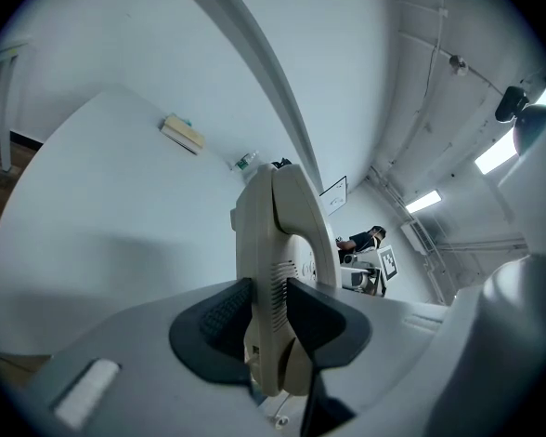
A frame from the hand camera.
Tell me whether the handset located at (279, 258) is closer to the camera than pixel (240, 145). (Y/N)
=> Y
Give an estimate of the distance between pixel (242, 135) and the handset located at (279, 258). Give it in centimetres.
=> 129 centimetres
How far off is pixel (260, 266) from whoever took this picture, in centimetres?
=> 11 centimetres
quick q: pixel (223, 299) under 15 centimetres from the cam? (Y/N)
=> Y
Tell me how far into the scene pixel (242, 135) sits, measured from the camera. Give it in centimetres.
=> 111 centimetres
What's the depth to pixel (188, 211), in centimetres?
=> 37 centimetres
